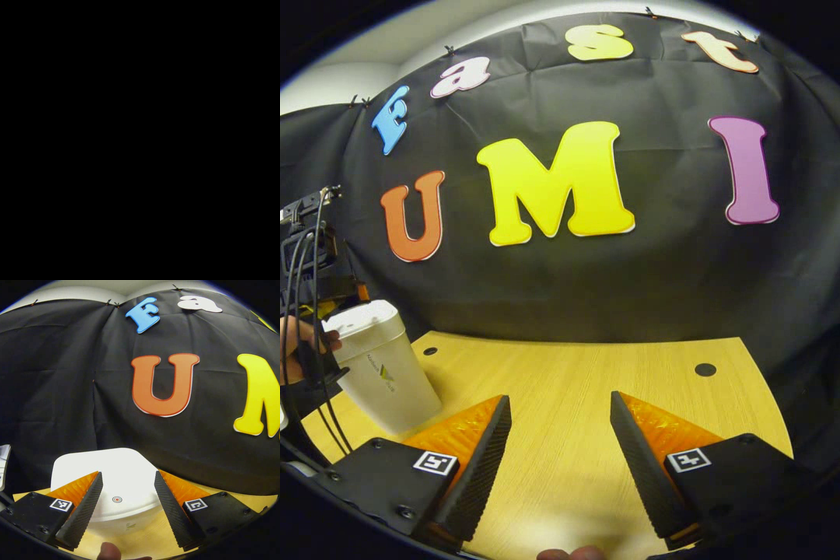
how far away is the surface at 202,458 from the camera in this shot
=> I'd estimate 41.2 cm.
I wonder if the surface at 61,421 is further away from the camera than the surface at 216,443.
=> Yep
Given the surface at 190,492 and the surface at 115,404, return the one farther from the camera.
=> The surface at 115,404 is further away.
